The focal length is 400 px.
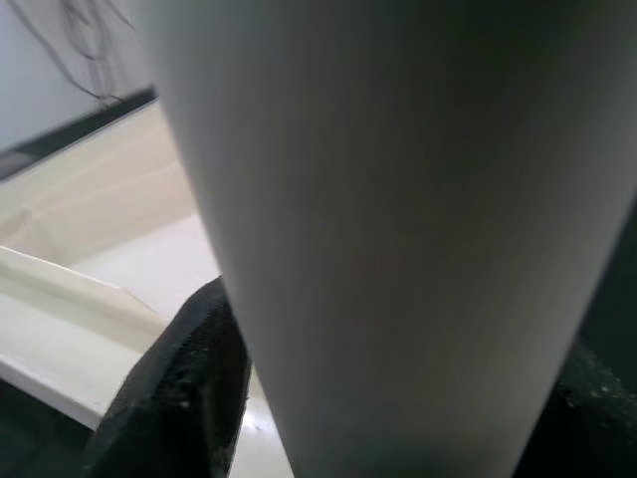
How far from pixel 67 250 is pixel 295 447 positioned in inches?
12.19

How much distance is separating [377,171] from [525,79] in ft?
0.06

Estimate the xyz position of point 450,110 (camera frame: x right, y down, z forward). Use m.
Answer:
(0.013, -0.013, 0.042)

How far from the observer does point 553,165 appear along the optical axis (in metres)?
0.05

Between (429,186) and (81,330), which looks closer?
(429,186)

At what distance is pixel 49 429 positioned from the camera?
19.2cm

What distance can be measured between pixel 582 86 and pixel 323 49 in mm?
28

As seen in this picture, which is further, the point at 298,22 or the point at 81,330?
the point at 81,330

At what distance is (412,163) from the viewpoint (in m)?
0.04

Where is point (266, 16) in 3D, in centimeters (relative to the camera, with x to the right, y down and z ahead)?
(-0.6, -2.2, 4.1)

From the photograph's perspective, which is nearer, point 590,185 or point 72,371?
point 590,185

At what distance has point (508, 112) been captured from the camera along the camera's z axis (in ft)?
0.14

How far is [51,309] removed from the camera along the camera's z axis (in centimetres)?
22.7

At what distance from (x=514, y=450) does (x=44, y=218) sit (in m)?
0.35

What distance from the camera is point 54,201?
318mm

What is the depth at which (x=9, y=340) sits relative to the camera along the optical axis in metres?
0.21

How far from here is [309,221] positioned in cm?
5.0

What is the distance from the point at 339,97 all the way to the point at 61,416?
227 mm

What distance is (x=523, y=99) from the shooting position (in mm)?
42

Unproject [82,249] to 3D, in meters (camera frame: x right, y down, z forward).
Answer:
(-0.188, 0.011, 0.314)
